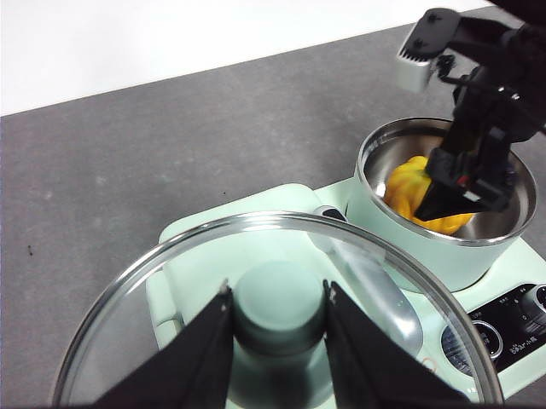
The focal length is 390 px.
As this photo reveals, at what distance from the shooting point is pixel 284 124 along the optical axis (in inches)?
24.05

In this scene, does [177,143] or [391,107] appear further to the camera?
[391,107]

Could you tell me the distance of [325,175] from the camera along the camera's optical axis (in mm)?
545

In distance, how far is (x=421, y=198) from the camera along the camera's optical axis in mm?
347

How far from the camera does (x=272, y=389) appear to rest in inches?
4.51

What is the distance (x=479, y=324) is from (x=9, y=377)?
431 millimetres

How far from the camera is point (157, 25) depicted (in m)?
0.604

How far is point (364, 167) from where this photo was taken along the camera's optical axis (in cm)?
37.2

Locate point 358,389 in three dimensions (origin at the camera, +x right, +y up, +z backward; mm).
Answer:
(16, -37, -77)

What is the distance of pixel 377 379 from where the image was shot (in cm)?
7.2

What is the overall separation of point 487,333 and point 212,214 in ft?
0.894

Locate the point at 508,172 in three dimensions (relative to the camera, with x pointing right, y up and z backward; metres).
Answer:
(0.179, 0.025, -0.306)

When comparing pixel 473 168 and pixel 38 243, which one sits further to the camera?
pixel 38 243

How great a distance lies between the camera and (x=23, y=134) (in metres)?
0.569

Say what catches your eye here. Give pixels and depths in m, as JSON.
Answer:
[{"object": "pumpkin", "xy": [409, 182], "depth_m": 0.359}]

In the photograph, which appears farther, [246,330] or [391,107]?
[391,107]

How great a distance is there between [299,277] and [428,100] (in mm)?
642

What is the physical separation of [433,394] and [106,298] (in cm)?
13.9
